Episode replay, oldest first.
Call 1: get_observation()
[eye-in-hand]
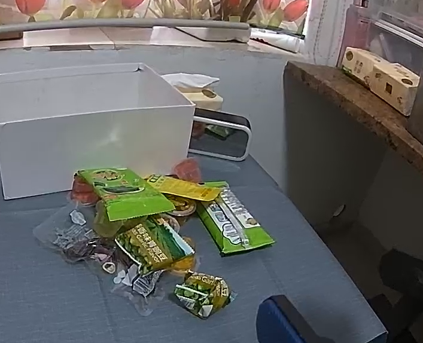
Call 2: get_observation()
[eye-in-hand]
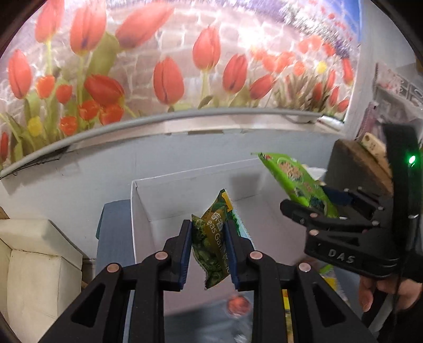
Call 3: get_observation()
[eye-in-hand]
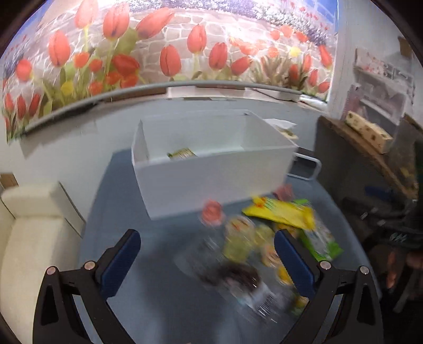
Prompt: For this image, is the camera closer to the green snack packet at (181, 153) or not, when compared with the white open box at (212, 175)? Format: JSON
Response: {"answer": false}

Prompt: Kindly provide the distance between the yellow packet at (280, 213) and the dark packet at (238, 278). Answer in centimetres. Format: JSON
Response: {"answer_cm": 13.0}

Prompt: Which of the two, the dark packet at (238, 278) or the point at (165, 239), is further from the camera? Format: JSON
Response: {"answer": "point at (165, 239)"}

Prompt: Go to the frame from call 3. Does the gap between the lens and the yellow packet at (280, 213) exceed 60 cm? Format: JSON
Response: {"answer": false}

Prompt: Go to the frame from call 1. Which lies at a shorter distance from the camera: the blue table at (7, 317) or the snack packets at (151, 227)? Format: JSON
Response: {"answer": "blue table"}

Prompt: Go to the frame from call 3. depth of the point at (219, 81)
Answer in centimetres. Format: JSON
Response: {"answer_cm": 44.0}

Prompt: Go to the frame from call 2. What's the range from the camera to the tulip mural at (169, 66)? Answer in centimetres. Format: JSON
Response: {"answer_cm": 24.3}

